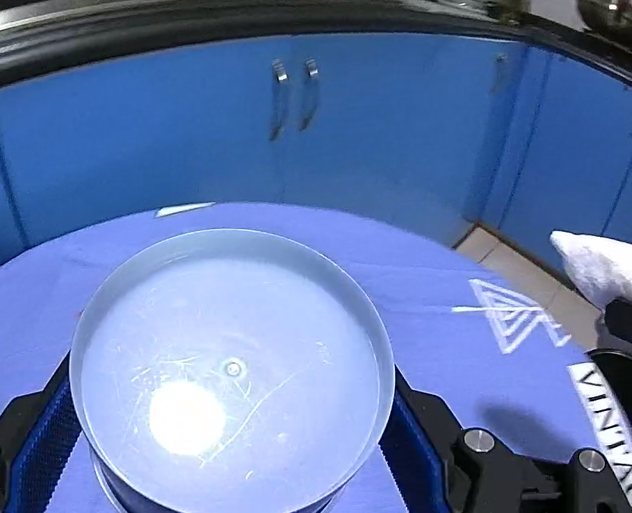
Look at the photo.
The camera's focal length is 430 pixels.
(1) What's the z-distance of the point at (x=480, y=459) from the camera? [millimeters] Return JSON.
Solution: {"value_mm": 73}
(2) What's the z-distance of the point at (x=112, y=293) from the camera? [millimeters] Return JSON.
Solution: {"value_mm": 88}
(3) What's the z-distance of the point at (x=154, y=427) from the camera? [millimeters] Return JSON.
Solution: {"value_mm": 73}
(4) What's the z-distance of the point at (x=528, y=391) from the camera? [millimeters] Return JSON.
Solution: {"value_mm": 286}
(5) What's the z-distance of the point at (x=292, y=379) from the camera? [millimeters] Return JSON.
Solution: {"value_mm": 86}
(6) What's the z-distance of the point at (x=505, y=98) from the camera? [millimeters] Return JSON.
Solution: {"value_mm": 1167}
